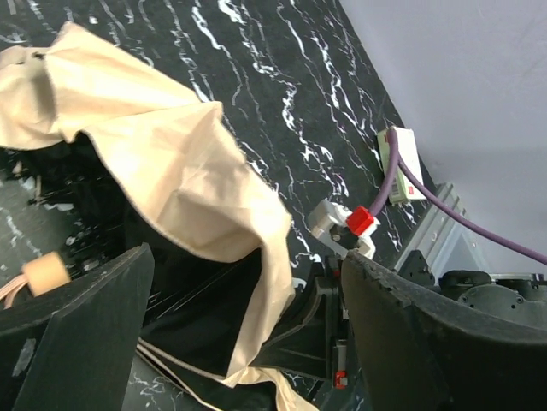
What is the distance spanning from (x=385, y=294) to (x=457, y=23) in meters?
0.588

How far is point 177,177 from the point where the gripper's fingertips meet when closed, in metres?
0.096

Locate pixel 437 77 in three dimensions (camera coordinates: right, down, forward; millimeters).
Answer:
(262, -205, 611)

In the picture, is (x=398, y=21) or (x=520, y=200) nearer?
(x=398, y=21)

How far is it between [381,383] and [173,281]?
18.0 cm

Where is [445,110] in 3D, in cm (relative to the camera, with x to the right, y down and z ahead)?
(28.6, -15.7, 63.3)

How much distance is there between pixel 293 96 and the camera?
490mm

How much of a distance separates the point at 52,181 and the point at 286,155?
26.5 centimetres

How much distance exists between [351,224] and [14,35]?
12.34 inches

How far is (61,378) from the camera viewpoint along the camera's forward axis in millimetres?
73

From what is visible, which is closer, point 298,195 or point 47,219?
point 47,219

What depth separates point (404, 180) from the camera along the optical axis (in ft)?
1.842

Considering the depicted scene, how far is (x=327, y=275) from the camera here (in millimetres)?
337

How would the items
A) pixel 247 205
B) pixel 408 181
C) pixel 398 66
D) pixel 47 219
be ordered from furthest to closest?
pixel 398 66 > pixel 408 181 > pixel 47 219 > pixel 247 205

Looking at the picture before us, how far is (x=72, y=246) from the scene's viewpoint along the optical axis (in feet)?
0.937

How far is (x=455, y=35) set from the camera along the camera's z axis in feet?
1.846

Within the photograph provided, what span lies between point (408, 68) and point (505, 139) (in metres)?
0.191

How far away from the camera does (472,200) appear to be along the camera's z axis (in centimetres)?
70.6

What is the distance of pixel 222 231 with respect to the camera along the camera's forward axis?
0.614ft

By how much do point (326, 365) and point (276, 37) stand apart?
0.401 meters

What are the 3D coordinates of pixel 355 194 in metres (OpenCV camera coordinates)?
(0.116, -0.015, 0.535)

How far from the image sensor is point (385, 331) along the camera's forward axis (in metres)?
0.098

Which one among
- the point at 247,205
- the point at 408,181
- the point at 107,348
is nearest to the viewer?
the point at 107,348

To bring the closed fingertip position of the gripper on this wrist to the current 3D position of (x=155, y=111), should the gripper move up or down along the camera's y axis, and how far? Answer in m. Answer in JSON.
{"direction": "up", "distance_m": 0.086}

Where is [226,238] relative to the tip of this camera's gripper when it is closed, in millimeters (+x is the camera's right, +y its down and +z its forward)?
(-13, -2, 44)

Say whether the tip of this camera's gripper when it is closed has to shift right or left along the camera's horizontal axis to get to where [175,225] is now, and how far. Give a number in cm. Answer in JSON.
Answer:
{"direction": "left", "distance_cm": 4.0}

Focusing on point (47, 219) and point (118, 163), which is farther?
point (47, 219)
